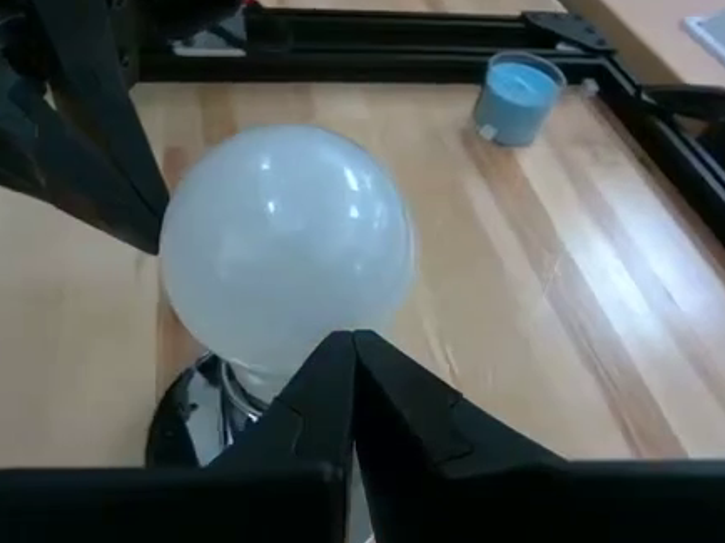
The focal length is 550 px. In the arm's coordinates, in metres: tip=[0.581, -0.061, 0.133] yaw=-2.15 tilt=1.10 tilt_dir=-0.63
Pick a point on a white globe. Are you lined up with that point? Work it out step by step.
White globe: pixel (288, 248)
Spot straight below the gripper: (307, 539)
Offset right in the picture ≈ -0.016 m
Offset up in the picture ≈ 0.022 m
Picture right, in the arm's axes = (cos(yaw), sin(yaw)) = (cos(-2.15), sin(-2.15)) = (-0.547, -0.837)
Picture up, in the arm's axes = (-sin(yaw), cos(yaw)) = (0.837, -0.547)
Move = offset right × picture right + offset up × picture up = -0.016 × (-0.547, -0.837) + 0.022 × (0.837, -0.547) = (0.027, 0.001) m
New position = tip + move = (0.581, -0.061) + (0.027, 0.001) = (0.608, -0.060) m
Distance to move = √(0.027² + 0.001²) = 0.027 m
Lined up (within 0.02 m)? 0.027 ≥ 0.02, so no
